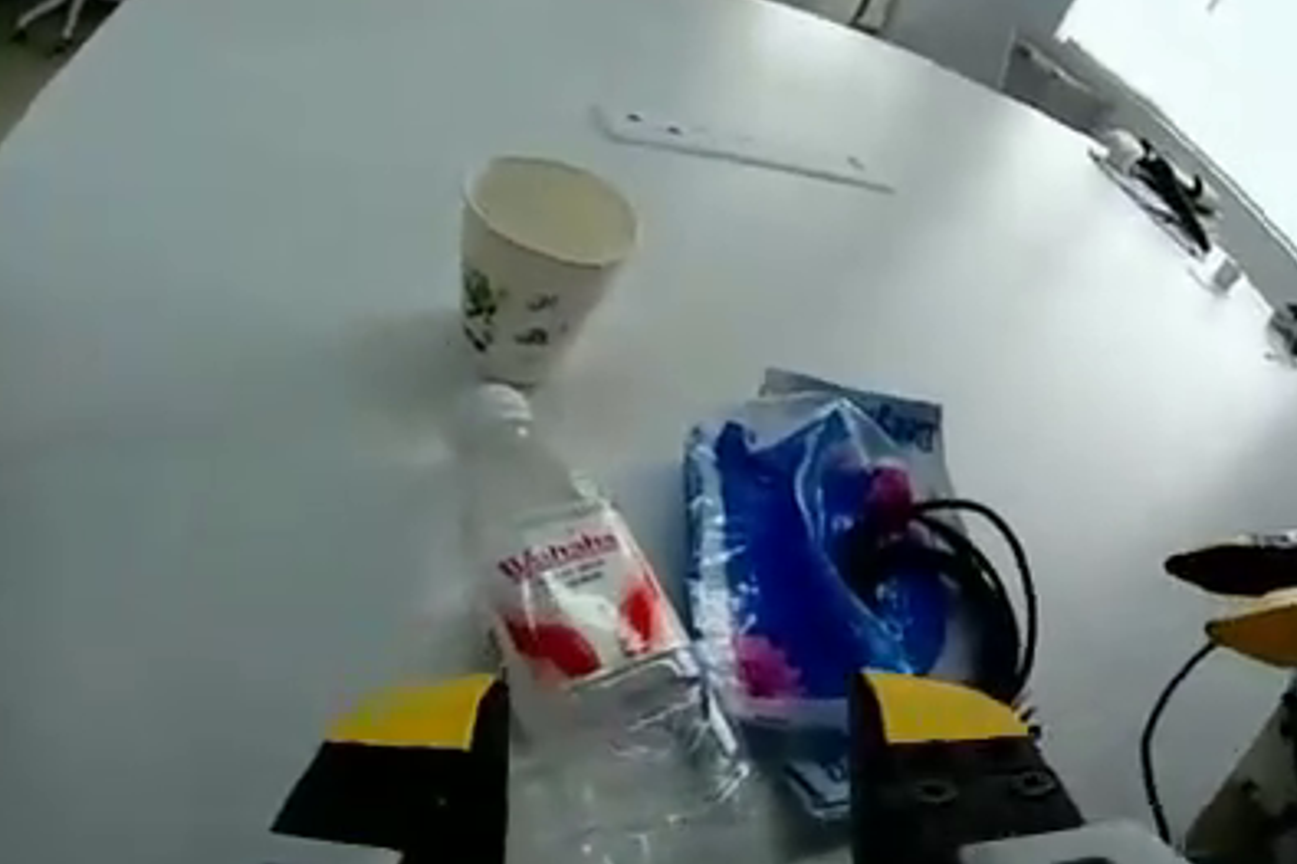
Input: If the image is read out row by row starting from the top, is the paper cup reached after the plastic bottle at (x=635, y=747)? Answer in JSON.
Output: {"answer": "no"}
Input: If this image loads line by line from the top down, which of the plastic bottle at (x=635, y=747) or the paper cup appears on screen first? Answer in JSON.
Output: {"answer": "the paper cup"}
